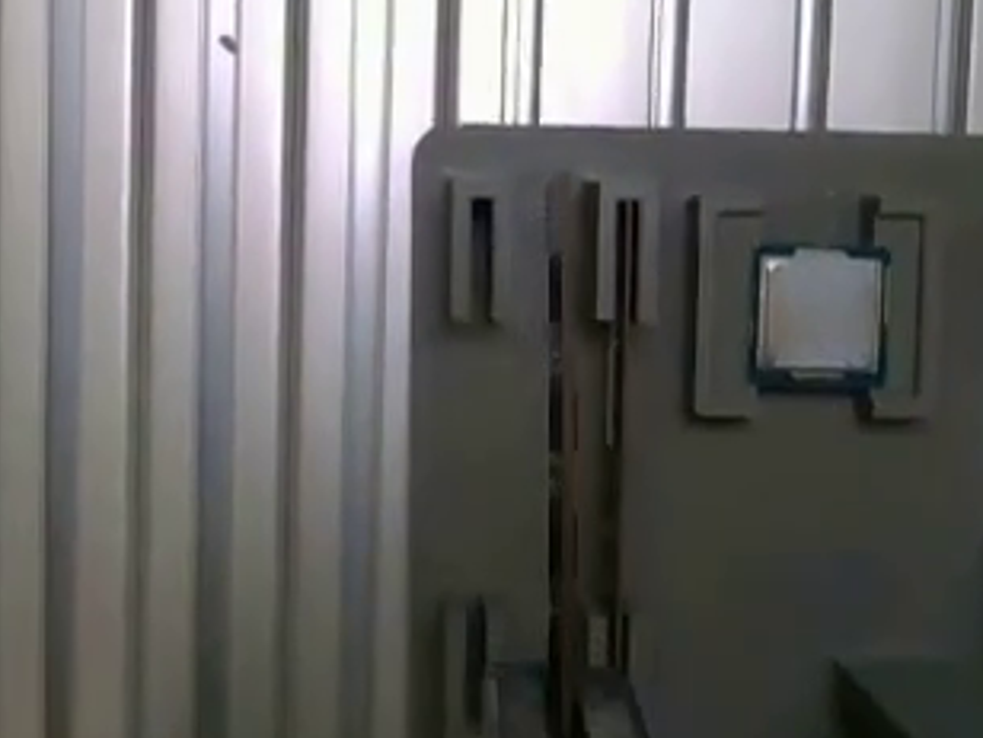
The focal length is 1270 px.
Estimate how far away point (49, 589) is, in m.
0.332
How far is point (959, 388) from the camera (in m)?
0.335
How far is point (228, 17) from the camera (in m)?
0.325
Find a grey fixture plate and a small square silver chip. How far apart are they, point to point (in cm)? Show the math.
Grey fixture plate: at (722, 586), depth ≈ 33.4 cm
Small square silver chip: at (818, 314), depth ≈ 32.0 cm
Difference in the image plane ≈ 7.5 cm
Depth difference = 33.4 − 32.0 = 1.4 cm
Straight-line distance = √(difference in the image plane² + depth difference²) = √(7.5² + 1.4²) = 7.6 cm
